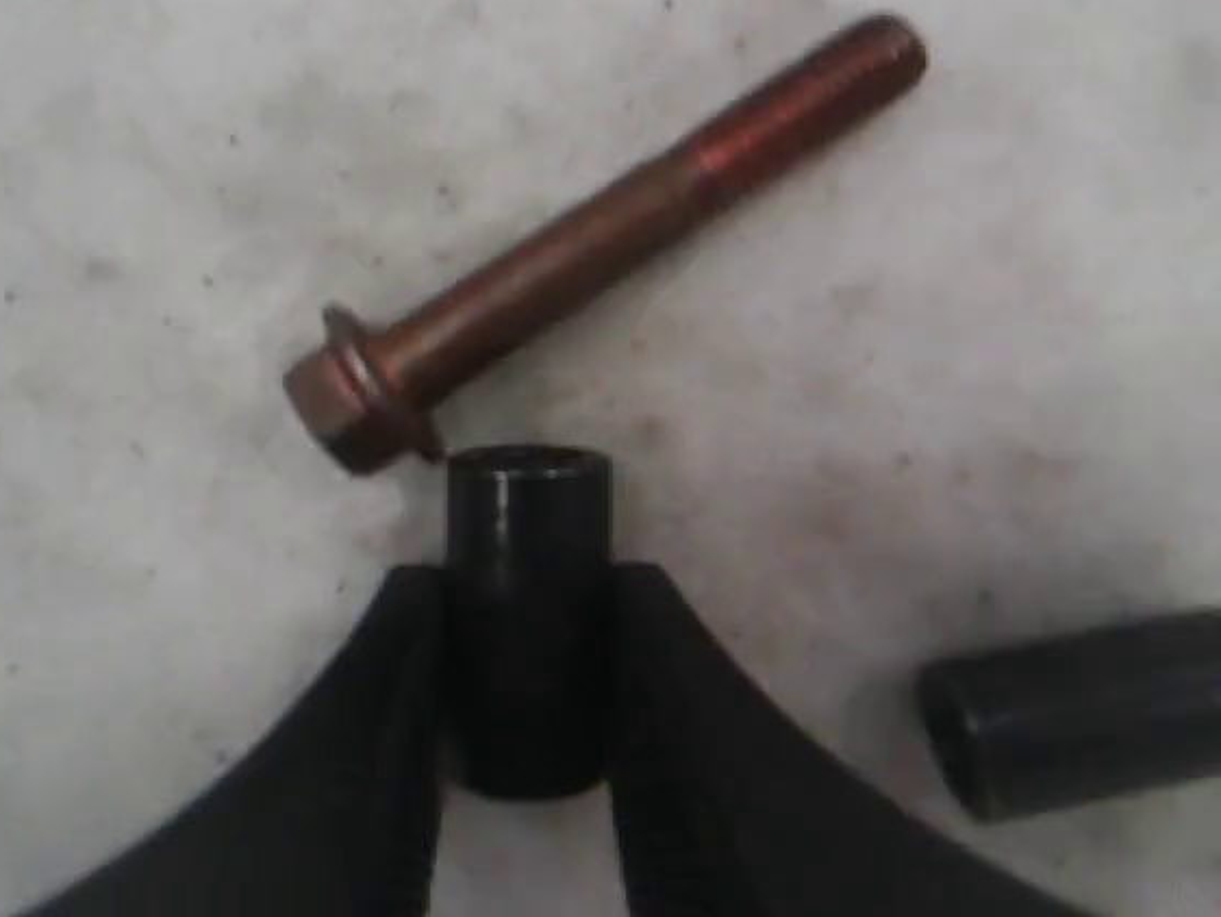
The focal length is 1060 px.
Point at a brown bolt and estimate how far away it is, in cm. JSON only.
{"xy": [363, 394], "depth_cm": 10.3}
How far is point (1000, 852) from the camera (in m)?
0.13
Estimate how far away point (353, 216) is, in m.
0.12
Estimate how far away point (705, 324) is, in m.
0.12
